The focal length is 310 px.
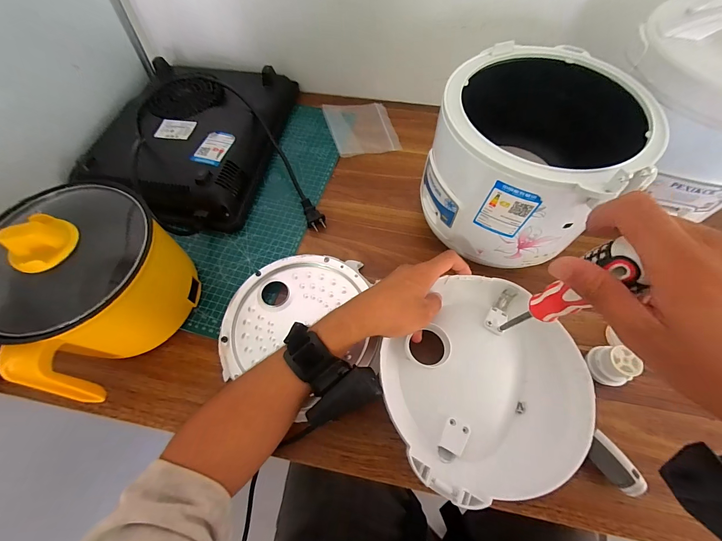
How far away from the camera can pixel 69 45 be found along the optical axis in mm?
442

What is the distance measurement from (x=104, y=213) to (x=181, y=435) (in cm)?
27.7

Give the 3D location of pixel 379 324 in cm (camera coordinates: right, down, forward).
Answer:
(1.7, 5.1, 28.9)

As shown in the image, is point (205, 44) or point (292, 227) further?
point (205, 44)

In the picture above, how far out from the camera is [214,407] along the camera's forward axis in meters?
0.274

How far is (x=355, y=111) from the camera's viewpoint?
22.13 inches

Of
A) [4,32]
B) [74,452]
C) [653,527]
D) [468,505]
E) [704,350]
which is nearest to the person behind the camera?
[704,350]

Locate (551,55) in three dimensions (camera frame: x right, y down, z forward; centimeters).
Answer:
(21.3, -24.1, 34.6)

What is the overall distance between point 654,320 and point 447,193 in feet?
0.726

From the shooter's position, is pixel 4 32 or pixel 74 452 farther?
pixel 74 452

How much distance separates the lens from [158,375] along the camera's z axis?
0.361m

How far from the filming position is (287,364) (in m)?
0.277

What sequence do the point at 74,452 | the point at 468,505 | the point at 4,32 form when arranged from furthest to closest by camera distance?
the point at 74,452
the point at 4,32
the point at 468,505

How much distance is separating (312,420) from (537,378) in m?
0.240

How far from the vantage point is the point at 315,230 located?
0.445 metres

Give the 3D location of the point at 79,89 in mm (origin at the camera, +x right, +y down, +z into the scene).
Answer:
(-432, -277, 473)

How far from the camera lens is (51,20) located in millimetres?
413

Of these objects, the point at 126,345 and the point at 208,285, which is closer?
the point at 126,345

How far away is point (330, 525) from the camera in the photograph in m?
0.421

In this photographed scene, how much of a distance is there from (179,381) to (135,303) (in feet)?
0.402

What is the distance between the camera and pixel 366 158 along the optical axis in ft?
1.704

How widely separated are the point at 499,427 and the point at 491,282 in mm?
151

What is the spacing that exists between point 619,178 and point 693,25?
209 millimetres
